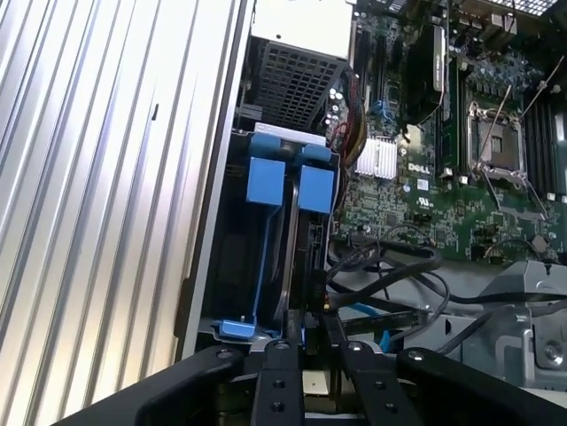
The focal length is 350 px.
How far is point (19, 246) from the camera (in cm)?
30.1
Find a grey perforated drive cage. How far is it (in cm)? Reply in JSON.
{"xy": [296, 80], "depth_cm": 24.5}
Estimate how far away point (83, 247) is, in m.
0.315
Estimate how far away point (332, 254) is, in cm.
35.0
